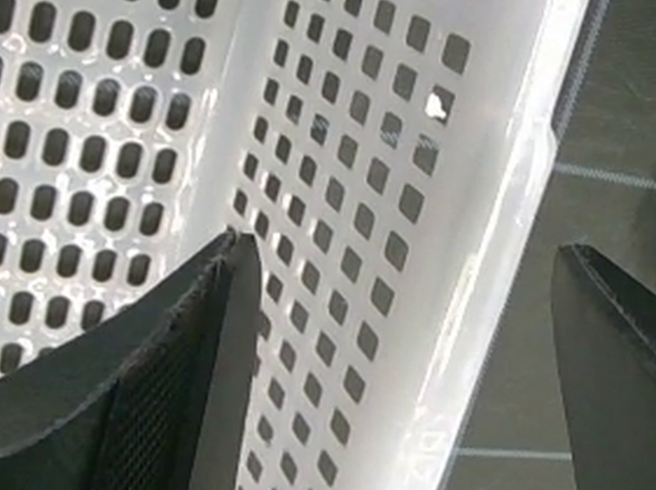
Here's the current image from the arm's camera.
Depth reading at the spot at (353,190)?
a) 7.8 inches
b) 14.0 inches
a
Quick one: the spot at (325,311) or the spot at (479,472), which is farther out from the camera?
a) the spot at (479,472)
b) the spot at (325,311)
a
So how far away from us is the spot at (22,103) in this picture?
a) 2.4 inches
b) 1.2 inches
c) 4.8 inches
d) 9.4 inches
d
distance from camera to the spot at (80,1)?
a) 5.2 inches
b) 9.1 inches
b
